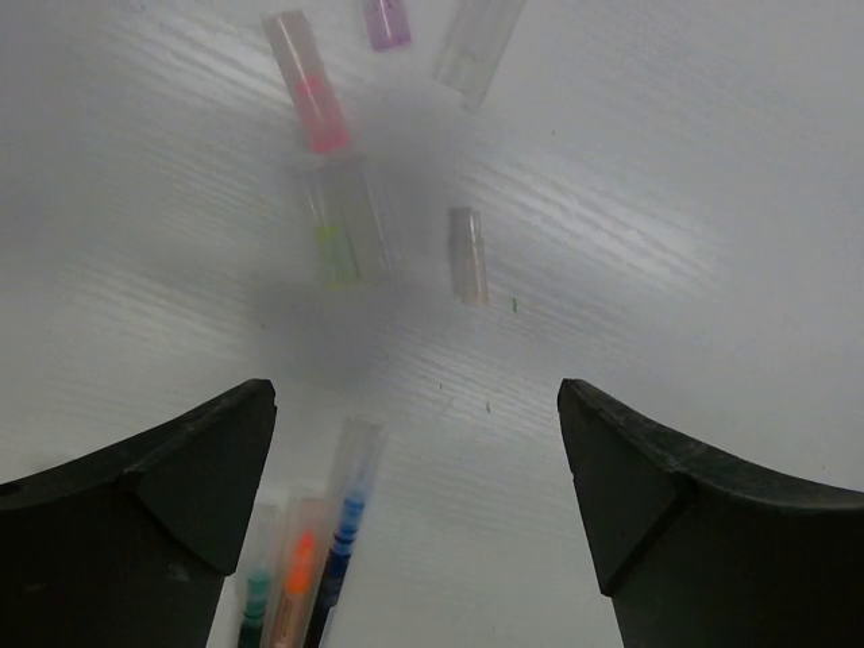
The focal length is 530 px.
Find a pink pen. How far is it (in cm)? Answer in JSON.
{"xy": [289, 33], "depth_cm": 15.8}
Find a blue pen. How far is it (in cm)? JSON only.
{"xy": [370, 444], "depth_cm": 20.9}
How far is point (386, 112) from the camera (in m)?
0.170
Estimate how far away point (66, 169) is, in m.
0.161
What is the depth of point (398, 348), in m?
0.198
